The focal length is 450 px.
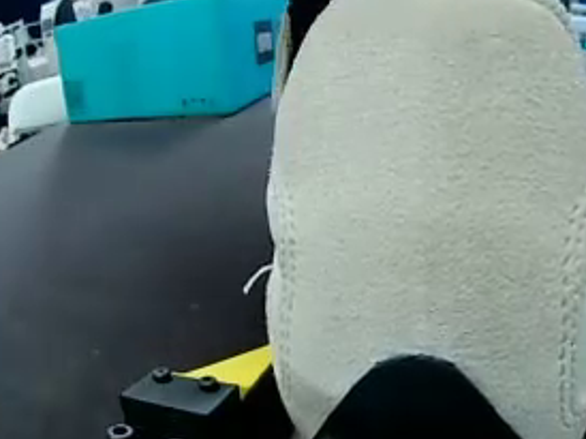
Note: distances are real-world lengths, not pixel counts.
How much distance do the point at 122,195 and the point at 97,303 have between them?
0.136 m

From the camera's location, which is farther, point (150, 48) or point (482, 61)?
point (150, 48)

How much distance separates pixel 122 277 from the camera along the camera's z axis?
0.229 m

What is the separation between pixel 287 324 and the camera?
84 mm

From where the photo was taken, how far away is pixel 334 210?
0.252ft

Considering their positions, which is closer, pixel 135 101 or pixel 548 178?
pixel 548 178

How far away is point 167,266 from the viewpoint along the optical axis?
0.234 metres

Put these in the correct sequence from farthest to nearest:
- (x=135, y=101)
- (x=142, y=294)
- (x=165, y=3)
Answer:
(x=135, y=101) → (x=165, y=3) → (x=142, y=294)

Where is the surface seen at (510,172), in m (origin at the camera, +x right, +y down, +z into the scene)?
(0.034, -0.007, 0.064)

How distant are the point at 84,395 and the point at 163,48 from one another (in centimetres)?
43.9

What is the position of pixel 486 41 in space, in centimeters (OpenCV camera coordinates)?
(3.0, -2.9, 6.5)

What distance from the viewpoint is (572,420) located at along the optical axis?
6.4 centimetres

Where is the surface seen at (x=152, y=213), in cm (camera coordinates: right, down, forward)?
(-9.6, -0.3, 29.6)

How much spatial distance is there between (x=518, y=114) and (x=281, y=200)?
0.146 feet

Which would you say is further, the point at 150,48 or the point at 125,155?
the point at 150,48

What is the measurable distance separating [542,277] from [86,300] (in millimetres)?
213

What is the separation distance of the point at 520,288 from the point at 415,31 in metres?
0.046

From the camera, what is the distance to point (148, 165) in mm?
386

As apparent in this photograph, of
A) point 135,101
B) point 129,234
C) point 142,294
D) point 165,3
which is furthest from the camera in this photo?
point 135,101

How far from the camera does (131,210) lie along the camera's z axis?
0.999 ft

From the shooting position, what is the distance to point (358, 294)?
0.246 ft

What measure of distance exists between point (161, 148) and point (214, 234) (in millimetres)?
201

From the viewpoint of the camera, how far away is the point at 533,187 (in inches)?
2.50
